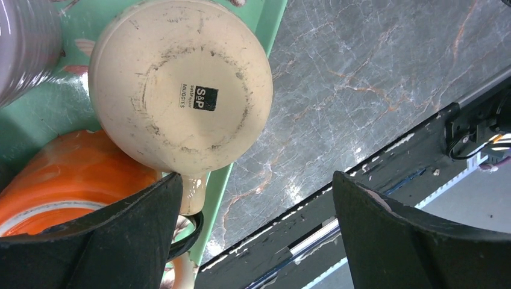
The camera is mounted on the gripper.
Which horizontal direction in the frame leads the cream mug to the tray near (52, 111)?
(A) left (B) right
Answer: (A)
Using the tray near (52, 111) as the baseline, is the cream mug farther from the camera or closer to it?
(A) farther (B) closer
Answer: (B)
